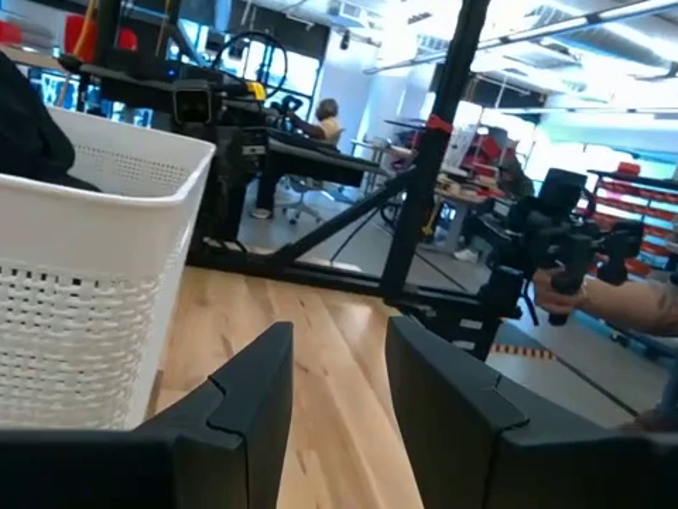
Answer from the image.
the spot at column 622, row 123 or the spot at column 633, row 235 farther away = the spot at column 622, row 123
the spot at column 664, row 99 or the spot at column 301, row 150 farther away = the spot at column 664, row 99
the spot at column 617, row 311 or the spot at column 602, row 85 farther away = the spot at column 602, row 85
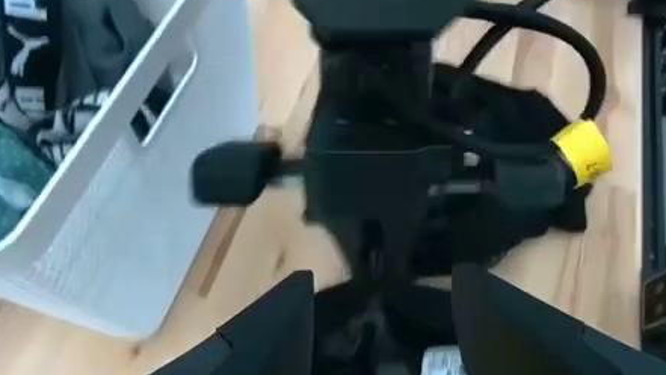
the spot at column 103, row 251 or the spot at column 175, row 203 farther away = the spot at column 175, row 203
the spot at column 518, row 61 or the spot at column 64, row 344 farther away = the spot at column 518, row 61
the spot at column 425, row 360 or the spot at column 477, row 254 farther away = the spot at column 477, row 254
